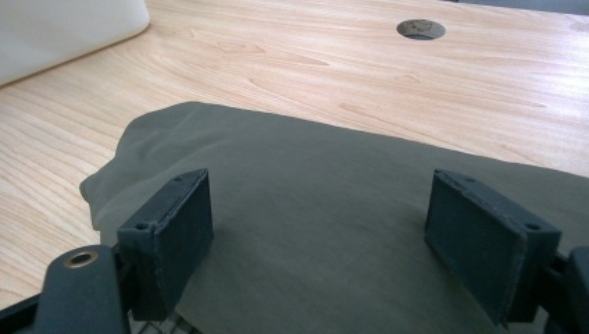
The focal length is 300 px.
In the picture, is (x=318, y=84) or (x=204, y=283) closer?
(x=204, y=283)

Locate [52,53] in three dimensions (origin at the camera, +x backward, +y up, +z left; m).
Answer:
(-0.312, 0.118, 0.252)

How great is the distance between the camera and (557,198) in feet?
0.445

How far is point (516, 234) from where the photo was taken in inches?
2.60

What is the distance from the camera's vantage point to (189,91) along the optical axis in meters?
0.276

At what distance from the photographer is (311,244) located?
121mm

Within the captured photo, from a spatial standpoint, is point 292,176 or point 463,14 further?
point 463,14

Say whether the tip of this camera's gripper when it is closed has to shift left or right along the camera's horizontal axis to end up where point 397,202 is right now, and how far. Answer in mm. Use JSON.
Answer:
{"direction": "right", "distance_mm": 38}

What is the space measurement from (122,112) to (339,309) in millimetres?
251

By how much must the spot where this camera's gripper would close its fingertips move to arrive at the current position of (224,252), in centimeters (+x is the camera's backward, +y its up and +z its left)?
(-0.8, -2.8, 3.6)

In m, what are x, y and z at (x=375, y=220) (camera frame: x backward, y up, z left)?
(-0.128, -0.023, -0.035)

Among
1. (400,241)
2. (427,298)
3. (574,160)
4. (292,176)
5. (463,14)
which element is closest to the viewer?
(427,298)

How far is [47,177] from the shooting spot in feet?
0.707

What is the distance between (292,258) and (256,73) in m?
0.215

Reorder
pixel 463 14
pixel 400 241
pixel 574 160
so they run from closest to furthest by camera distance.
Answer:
pixel 400 241 < pixel 574 160 < pixel 463 14

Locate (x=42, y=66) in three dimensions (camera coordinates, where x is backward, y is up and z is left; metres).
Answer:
(-0.313, 0.105, 0.263)

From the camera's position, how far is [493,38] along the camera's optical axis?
30.0cm

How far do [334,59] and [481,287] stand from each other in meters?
0.256

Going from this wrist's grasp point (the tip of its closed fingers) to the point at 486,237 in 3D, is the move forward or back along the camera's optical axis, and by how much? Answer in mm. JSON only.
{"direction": "back", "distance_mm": 37}

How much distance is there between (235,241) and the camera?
0.411 ft

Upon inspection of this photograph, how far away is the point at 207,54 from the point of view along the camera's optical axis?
318 millimetres

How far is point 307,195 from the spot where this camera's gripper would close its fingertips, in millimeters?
36

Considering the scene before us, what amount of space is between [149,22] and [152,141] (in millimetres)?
272

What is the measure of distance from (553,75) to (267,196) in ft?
0.884

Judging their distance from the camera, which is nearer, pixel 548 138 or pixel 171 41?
pixel 548 138

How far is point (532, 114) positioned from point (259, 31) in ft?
0.908

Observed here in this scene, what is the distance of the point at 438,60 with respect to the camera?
28.0 cm
